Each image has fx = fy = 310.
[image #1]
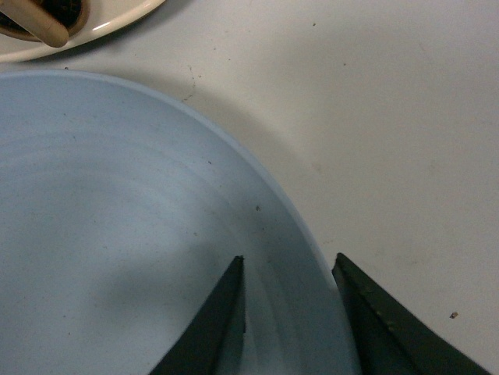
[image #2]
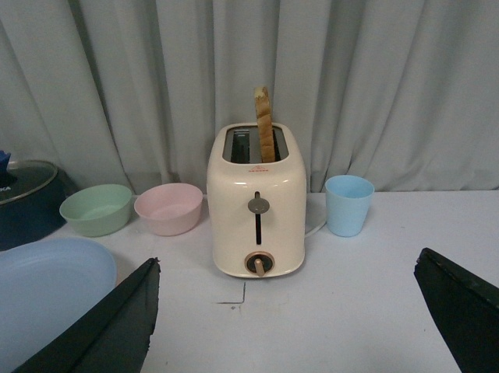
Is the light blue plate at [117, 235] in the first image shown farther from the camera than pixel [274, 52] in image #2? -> no
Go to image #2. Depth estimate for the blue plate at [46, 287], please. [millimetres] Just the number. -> 418
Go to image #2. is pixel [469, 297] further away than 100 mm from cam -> no
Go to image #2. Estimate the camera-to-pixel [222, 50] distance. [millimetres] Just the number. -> 449
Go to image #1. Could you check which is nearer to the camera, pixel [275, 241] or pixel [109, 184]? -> pixel [275, 241]
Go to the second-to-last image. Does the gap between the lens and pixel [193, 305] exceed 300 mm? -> no
